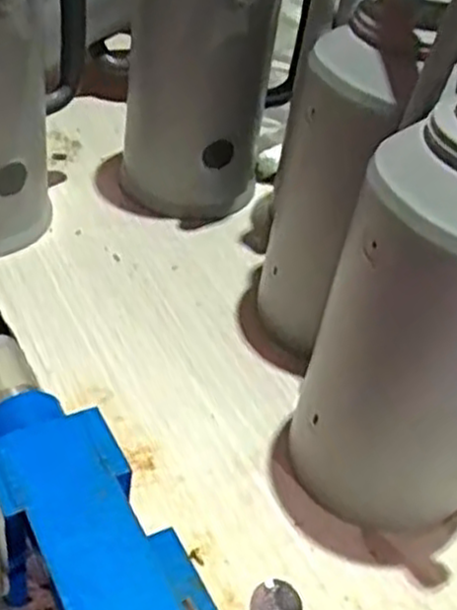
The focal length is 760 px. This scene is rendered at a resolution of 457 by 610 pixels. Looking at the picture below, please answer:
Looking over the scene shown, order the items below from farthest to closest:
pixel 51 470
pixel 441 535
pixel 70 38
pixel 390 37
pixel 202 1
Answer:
pixel 70 38 → pixel 202 1 → pixel 441 535 → pixel 390 37 → pixel 51 470

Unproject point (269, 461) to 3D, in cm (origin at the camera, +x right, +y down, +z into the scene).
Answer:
(3.5, 13.1, 65.2)

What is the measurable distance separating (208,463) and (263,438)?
5.4 cm

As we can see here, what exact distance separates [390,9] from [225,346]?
0.346 meters

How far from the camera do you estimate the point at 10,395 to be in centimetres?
47.0

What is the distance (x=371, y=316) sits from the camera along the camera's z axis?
0.522m

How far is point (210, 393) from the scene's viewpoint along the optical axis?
706 mm

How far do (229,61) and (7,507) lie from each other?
1.662 feet

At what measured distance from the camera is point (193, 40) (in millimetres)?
747

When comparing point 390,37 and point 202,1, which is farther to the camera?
point 202,1

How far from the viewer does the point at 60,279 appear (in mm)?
779

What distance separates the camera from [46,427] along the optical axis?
43.6 cm

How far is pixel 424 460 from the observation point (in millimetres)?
572

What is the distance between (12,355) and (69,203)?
1.311ft

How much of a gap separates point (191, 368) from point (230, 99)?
284mm

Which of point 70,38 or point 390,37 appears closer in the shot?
point 390,37

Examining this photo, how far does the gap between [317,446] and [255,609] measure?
127 millimetres

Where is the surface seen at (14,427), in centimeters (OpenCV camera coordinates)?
(-12.2, 7.0, 44.0)

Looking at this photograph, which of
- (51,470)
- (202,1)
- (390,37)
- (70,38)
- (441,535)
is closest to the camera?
(51,470)

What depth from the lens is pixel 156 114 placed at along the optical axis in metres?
0.830

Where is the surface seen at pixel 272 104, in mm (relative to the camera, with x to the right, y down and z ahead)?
(53, -240, 897)

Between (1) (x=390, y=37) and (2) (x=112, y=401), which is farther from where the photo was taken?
(2) (x=112, y=401)

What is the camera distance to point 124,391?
0.695 metres
